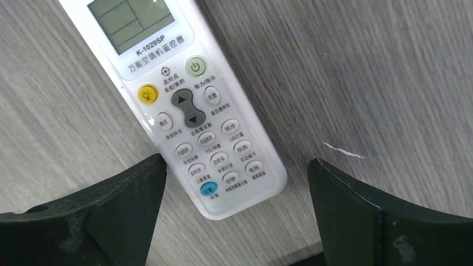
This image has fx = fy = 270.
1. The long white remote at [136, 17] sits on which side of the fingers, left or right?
left
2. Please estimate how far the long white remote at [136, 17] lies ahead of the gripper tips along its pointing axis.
1 in
